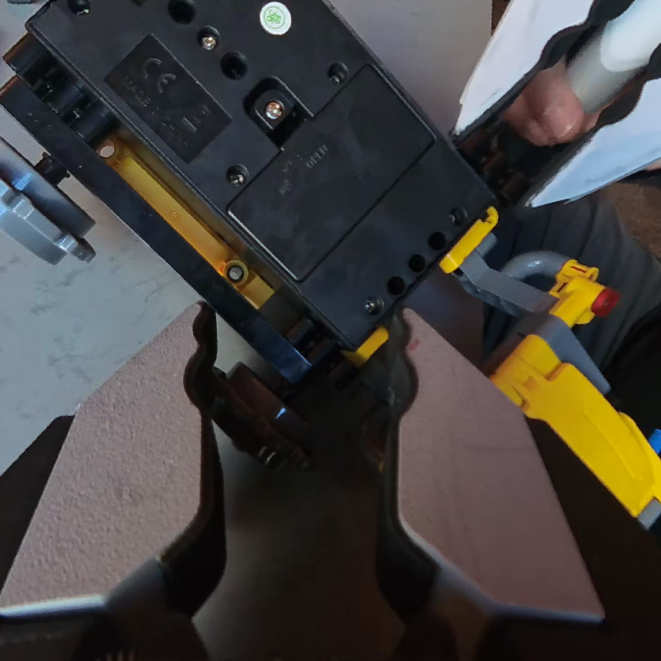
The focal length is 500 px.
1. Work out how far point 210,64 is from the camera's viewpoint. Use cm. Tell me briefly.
From where the picture was taken, point 210,64 is about 11.8cm away.
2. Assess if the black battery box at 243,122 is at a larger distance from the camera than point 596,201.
no
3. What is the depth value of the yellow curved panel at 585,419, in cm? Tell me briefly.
The distance from the camera to the yellow curved panel at 585,419 is 13.8cm.
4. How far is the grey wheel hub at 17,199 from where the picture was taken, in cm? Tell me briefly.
In camera coordinates, the grey wheel hub at 17,199 has a depth of 10.5cm.
